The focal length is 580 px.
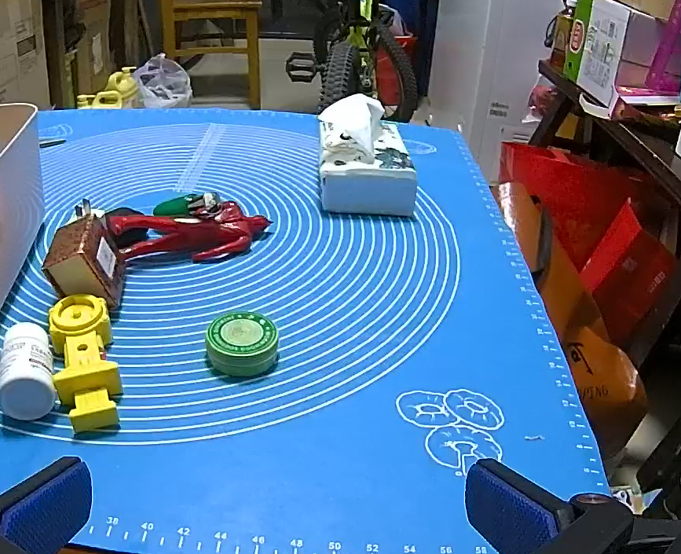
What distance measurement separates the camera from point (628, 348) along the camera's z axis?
2.950 ft

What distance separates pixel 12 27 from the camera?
1.128m

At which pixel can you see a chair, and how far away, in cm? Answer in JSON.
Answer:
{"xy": [212, 12], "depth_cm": 200.1}

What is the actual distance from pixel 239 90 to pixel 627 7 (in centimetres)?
177.4

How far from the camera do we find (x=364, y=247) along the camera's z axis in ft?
1.745

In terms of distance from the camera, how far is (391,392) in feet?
1.246

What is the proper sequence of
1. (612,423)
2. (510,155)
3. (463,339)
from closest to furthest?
(463,339)
(612,423)
(510,155)

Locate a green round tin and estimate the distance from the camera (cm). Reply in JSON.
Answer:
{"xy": [243, 343], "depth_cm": 37.8}

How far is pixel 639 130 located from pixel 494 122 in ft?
2.412

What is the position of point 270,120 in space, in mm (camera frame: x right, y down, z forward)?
(-95, -221, 805)

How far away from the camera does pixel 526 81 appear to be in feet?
5.154

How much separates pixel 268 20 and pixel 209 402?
3.305m

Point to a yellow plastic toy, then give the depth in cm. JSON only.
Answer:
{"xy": [82, 354], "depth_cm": 35.3}

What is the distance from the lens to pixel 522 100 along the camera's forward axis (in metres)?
1.607

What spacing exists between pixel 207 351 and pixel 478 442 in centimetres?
18.5

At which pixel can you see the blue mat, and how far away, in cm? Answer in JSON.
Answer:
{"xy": [353, 280], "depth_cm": 48.4}

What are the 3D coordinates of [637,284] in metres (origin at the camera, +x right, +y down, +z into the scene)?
(0.517, 0.003, 0.929)

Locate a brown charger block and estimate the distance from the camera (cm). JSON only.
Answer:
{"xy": [82, 260], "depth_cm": 38.5}

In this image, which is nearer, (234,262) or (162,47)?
(234,262)

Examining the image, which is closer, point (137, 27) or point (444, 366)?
point (444, 366)

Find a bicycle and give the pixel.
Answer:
(353,12)

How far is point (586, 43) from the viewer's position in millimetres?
1133

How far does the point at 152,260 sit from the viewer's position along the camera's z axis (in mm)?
486
